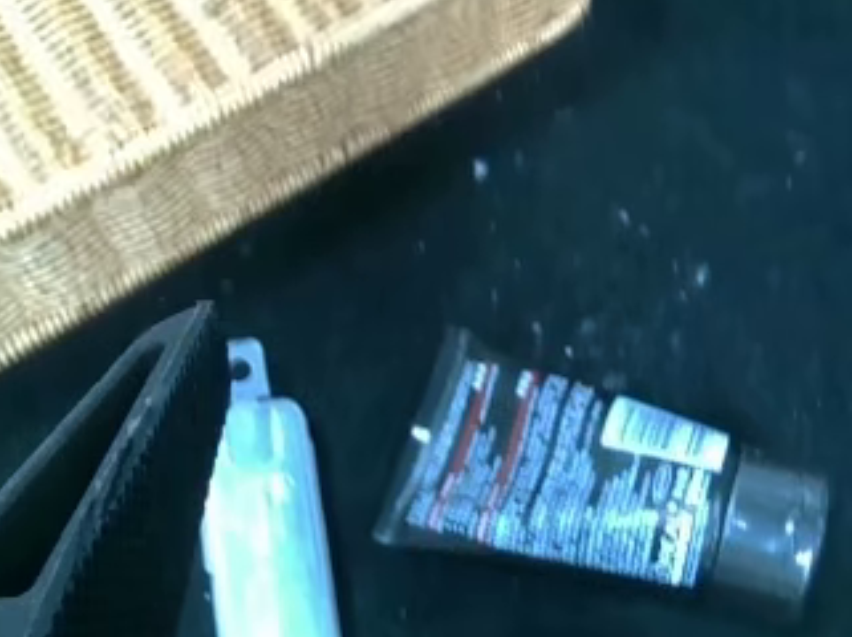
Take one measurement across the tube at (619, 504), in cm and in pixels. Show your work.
True size ≈ 12.9 cm
Edges: (408, 432), (813, 570)
Size in the image = √((813 - 408)² + (570 - 432)²) = 428 px
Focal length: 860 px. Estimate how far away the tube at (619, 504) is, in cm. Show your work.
Distance = focal length × true size / size in the image = 860 × 12.9 / 428 = 25.9 cm
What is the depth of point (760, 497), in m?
0.241
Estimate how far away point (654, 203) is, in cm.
32.3
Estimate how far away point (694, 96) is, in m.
0.340
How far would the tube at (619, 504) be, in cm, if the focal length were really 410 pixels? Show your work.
Distance = focal length × true size / size in the image = 410 × 12.9 / 428 = 12.4 cm
